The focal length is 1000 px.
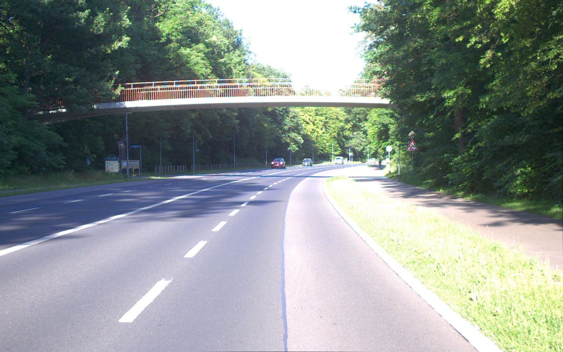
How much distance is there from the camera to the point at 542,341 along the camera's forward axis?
8207 mm

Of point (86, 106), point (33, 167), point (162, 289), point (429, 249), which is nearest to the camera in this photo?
point (162, 289)

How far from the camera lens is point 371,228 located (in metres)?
21.9

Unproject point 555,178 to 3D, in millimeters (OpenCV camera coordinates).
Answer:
(9019, 192, 32820)

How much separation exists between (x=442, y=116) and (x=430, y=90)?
140 cm

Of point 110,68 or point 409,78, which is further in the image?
point 110,68

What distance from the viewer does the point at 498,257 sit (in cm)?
1371

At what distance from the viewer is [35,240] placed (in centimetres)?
1754

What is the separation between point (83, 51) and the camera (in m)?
69.1

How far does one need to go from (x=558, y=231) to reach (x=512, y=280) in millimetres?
8778

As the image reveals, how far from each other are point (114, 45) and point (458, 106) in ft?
119

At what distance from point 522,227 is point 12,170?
39525mm

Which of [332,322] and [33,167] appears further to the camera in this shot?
[33,167]

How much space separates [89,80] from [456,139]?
32495 mm

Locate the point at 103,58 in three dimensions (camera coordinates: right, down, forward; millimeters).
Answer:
(-13391, -8569, 76204)

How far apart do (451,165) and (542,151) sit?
12.1m

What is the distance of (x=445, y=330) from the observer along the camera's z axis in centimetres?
900

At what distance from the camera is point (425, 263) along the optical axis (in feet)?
46.9

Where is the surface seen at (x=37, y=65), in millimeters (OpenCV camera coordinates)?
(-16280, -7116, 67445)

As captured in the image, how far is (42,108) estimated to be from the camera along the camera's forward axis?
68.0 meters

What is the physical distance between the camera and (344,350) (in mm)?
7930

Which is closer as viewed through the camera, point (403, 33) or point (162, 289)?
point (162, 289)

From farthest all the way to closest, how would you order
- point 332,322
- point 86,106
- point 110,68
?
point 110,68
point 86,106
point 332,322
